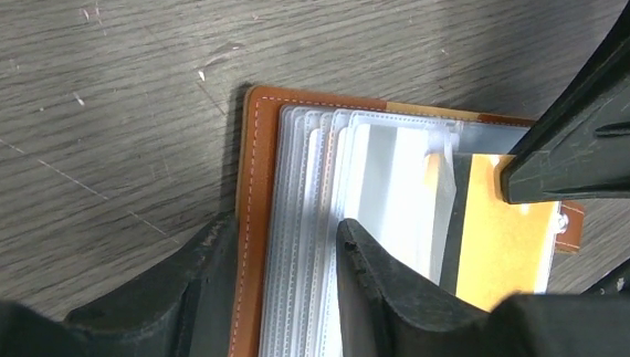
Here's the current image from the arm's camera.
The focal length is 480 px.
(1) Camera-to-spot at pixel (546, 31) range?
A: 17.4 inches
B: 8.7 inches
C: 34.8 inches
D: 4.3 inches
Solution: B
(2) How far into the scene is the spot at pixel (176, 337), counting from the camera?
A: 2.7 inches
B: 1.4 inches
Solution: A
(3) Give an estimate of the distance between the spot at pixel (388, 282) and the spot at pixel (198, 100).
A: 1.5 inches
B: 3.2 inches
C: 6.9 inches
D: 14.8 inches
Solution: B
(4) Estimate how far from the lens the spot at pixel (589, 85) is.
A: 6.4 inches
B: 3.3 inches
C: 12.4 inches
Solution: A
